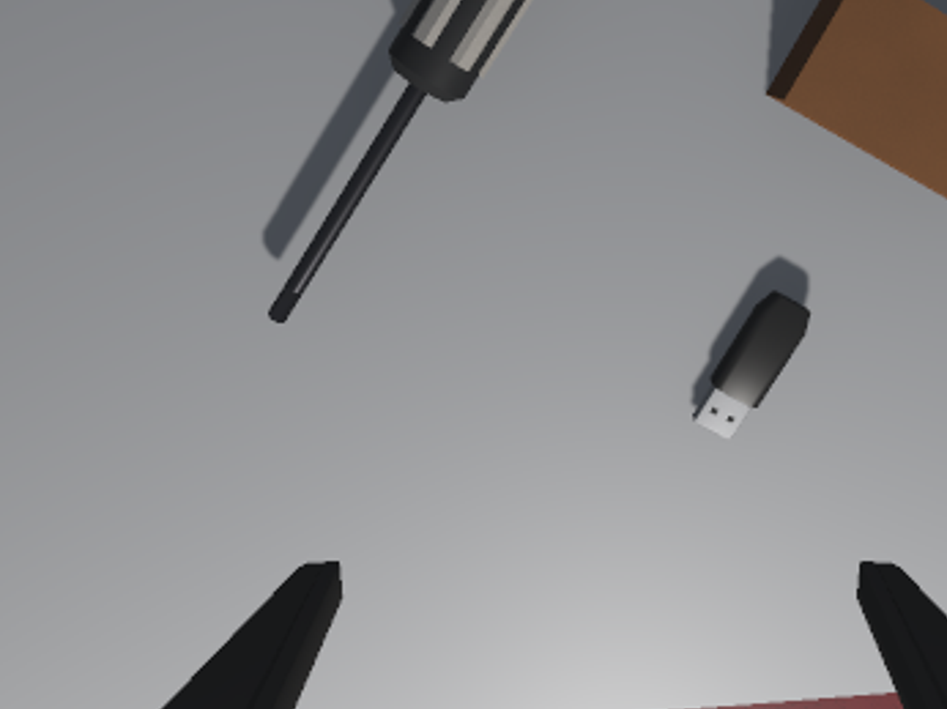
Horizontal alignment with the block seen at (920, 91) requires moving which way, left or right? right
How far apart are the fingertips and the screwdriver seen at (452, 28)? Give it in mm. approx. 139 mm
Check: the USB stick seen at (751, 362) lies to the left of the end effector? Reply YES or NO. NO
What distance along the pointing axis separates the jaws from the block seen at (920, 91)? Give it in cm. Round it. approx. 12 cm
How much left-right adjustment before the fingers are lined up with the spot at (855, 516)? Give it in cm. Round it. 8 cm to the right
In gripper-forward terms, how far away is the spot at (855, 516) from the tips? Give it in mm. approx. 139 mm
